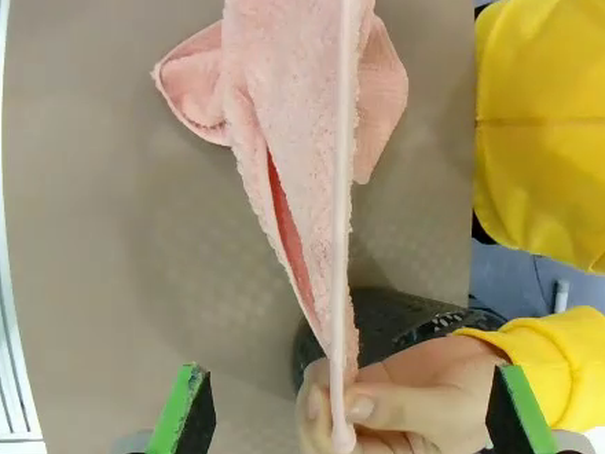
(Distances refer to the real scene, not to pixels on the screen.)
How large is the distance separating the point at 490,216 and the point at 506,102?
0.606 ft

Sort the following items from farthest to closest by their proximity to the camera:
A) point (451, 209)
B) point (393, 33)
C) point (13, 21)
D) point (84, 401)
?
point (451, 209), point (393, 33), point (84, 401), point (13, 21)

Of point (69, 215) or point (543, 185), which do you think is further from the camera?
point (543, 185)

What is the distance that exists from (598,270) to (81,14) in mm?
682

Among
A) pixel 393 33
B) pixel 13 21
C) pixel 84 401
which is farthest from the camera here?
pixel 393 33

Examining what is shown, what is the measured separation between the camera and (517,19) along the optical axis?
58.4cm

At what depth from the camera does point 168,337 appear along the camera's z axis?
565 millimetres

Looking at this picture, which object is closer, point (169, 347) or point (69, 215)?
point (69, 215)

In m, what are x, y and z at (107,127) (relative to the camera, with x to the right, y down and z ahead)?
(-0.215, -0.110, 0.515)

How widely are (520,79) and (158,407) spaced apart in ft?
1.986

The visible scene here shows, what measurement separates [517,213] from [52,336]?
613 mm

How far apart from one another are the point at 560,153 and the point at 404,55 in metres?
0.233

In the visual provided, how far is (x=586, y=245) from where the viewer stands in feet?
1.753

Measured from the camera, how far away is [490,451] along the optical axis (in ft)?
1.681

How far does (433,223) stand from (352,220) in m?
0.120

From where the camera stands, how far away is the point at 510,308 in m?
1.852

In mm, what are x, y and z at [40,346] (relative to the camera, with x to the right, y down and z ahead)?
(-309, 135, 519)

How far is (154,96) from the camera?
0.528 m

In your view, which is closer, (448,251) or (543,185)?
(543,185)

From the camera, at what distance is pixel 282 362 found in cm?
61.4

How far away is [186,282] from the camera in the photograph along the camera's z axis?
564 mm

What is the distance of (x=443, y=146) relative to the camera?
2.121 feet

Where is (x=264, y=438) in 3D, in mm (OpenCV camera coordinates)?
(-53, 278, 620)
